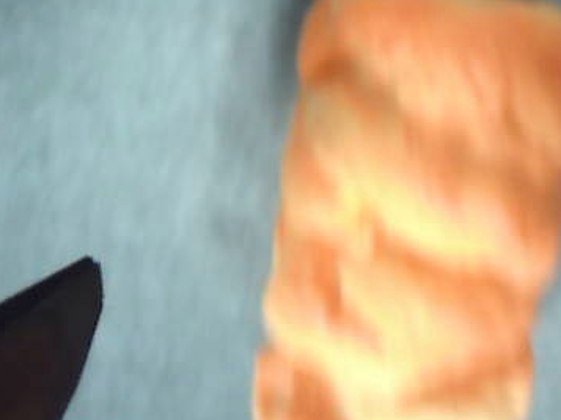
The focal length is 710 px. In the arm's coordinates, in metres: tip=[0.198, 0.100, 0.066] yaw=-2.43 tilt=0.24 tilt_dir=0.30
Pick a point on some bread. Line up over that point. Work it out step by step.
Bread: at (426, 228)
Going straight down, the gripper lands at: (364, 272)
Offset right in the picture ≈ 0.010 m
Offset up in the picture ≈ 0.010 m
Picture right, in the arm's axes = (cos(yaw), sin(yaw)) = (cos(-2.43), sin(-2.43)) = (-0.757, -0.653)
Picture up, in the arm's axes = (-sin(yaw), cos(yaw)) = (0.653, -0.757)
Move = offset right * picture right + offset up * picture up = 0.010 * (-0.757, -0.653) + 0.010 * (0.653, -0.757) = (-0.001, -0.014) m
Target = tip + move = (0.198, 0.100) + (-0.001, -0.014) = (0.197, 0.086) m
Distance to move = sqrt((-0.001)^2 + (-0.014)^2) = 0.014 m
Already lined up (within 0.02 m)? 0.014 < 0.02, so yes
